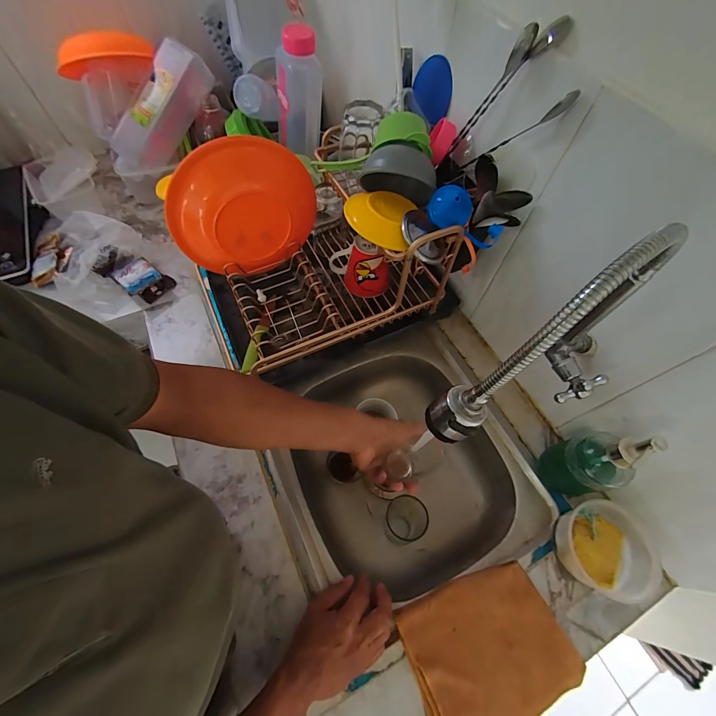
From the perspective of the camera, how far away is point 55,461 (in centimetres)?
18.1

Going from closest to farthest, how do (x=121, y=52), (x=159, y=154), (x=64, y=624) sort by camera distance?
(x=64, y=624) < (x=121, y=52) < (x=159, y=154)

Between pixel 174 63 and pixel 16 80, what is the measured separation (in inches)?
12.80

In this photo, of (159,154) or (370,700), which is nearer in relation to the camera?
(370,700)

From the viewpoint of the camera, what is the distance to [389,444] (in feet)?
1.501

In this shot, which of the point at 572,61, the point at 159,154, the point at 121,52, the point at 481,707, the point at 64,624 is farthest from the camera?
the point at 159,154

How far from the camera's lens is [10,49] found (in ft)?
2.091

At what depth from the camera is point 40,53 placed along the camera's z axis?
2.208ft

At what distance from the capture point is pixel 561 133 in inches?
14.61

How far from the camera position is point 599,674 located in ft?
3.435

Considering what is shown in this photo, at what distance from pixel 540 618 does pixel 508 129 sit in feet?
2.038

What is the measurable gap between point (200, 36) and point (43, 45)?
30.1cm

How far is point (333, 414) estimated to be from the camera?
42.5cm

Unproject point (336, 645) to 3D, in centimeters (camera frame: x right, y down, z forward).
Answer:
(-2.4, 32.5, 37.5)

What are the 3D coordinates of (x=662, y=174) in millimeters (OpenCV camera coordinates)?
(333, -201, 362)

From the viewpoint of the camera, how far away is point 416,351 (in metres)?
0.637

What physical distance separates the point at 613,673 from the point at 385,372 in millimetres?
1262

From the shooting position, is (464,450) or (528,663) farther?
(464,450)

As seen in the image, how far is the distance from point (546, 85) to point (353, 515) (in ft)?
2.202

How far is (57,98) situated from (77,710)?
3.358 ft

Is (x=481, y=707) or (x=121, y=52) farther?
(x=121, y=52)

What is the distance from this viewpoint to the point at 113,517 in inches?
8.22

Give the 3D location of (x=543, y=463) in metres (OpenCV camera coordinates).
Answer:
(0.297, 0.170, 0.533)
